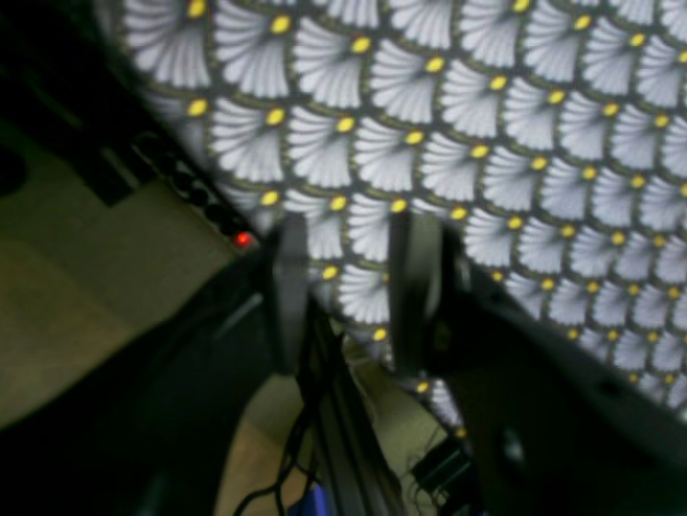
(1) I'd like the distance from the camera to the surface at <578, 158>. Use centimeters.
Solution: 17.0 cm
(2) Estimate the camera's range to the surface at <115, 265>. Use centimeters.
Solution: 87.6 cm
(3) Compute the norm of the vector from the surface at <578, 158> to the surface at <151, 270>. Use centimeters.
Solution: 90.6 cm
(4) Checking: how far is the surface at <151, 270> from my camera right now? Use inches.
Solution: 35.2 in
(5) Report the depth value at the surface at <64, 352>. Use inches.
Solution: 35.8 in
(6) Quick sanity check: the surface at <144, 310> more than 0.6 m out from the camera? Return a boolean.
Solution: true
